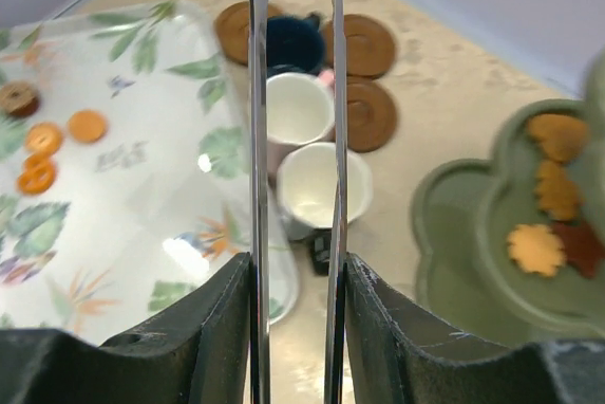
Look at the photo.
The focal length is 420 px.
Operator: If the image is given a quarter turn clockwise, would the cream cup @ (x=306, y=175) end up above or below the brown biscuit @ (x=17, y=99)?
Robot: Below.
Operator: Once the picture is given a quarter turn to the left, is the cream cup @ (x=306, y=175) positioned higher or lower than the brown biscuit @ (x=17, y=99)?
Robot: Higher.
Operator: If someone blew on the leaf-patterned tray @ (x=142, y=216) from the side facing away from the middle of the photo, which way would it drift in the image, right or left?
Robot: Right.
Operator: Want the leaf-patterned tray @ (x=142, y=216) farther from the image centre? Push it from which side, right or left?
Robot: Right.
